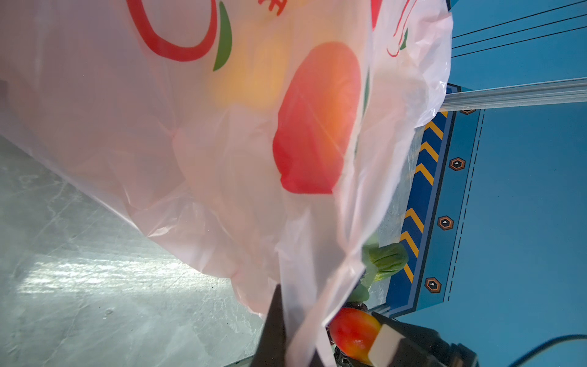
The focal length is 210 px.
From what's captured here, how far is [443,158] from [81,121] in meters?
0.946

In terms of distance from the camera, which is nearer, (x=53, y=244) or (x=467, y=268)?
(x=53, y=244)

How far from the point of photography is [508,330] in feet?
1.814

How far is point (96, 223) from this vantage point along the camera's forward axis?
158mm

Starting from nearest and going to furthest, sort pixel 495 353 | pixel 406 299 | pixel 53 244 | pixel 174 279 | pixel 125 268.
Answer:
pixel 53 244 < pixel 125 268 < pixel 174 279 < pixel 495 353 < pixel 406 299

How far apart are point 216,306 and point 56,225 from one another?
0.547ft

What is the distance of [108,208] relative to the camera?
16.1 cm

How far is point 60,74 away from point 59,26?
0.091ft

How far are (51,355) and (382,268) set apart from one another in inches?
15.82

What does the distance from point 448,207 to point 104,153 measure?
0.896 meters

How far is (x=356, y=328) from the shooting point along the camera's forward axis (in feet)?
0.843

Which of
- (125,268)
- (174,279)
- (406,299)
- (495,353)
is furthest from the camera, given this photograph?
(406,299)

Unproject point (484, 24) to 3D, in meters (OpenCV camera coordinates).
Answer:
(0.466, -0.345, 0.483)

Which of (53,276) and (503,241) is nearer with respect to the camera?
(53,276)

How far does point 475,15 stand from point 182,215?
714 mm

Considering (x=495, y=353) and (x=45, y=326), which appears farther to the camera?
(x=495, y=353)

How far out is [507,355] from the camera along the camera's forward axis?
0.542 meters

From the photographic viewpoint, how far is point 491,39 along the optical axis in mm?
507

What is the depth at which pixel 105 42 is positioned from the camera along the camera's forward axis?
0.145 meters

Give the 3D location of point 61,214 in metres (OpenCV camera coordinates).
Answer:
(-0.159, 0.022, 0.144)

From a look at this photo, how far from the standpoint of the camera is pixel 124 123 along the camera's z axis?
158mm

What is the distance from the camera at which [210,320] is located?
0.783 feet

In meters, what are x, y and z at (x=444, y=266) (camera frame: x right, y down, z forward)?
(0.518, 0.265, 0.677)
